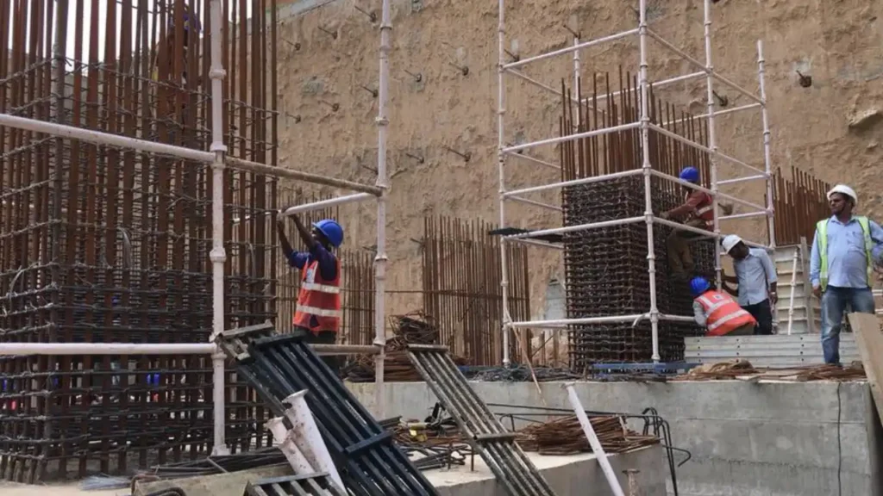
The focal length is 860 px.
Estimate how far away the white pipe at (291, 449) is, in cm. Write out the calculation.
Edges: (271, 418), (308, 474)
Actual span ≈ 30.7 cm
Apparent span = sqrt((308 - 271)^2 + (474 - 418)^2) = 67 px
Depth = focal length * actual span / apparent span = 860 * 30.7 / 67 = 394.1 cm
